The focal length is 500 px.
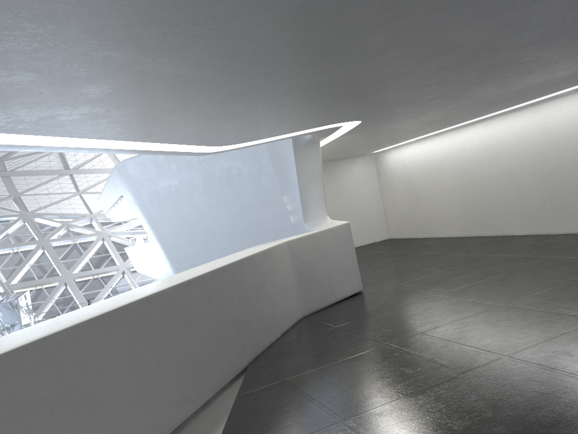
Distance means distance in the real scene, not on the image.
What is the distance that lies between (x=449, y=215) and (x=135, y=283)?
3475cm

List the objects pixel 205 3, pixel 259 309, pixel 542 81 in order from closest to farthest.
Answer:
pixel 205 3, pixel 259 309, pixel 542 81

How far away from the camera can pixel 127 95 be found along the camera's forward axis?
16.3 ft

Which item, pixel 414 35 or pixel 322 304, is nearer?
pixel 414 35

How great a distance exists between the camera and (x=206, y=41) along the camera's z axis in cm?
407

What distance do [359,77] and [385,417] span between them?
13.9 ft

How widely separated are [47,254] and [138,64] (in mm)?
46516

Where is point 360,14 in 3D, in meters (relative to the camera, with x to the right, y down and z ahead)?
(0.62, -1.74, 4.32)

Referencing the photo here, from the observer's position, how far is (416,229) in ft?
67.3

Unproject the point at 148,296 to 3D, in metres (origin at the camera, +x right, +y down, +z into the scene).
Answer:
(-1.72, 0.98, 6.15)

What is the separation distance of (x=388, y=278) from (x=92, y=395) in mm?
9193

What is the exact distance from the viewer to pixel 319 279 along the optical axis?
36.5ft

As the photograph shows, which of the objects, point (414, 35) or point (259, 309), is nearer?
point (414, 35)

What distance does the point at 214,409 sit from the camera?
6.79m

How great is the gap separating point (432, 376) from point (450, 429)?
1.37 m

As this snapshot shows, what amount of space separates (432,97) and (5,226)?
46.9 m

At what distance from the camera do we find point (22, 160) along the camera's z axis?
157ft

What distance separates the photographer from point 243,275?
8524 mm

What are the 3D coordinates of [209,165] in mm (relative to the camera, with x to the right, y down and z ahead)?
(-2922, -1882, 18441)

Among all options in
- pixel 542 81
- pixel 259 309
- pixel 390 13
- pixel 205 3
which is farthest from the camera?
pixel 542 81

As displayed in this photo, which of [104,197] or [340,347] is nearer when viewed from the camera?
[340,347]

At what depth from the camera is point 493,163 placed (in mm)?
16251

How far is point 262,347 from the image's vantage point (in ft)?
28.5
